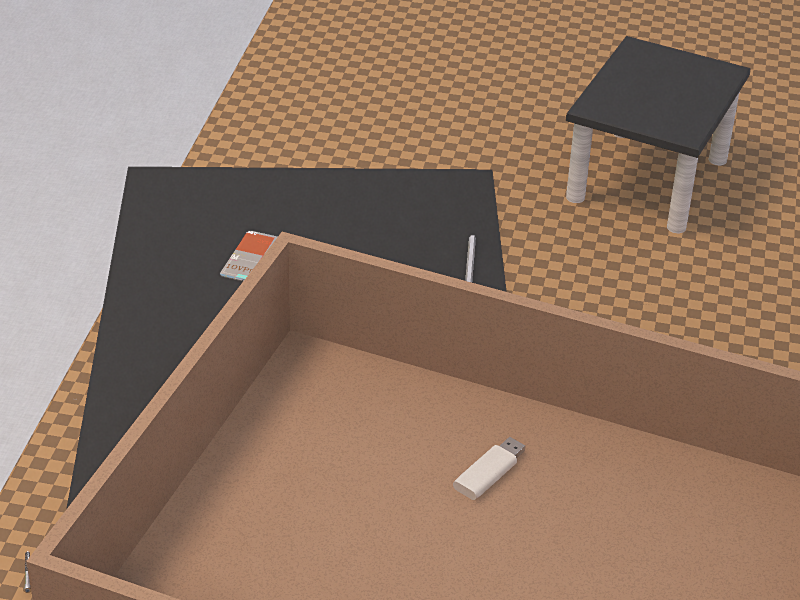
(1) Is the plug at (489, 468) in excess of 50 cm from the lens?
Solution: Yep.
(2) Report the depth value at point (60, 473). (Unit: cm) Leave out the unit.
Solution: 98.9
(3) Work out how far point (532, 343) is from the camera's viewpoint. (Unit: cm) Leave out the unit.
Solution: 101.5
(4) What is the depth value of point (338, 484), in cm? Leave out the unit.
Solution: 98.1
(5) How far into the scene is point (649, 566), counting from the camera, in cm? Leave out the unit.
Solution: 93.7
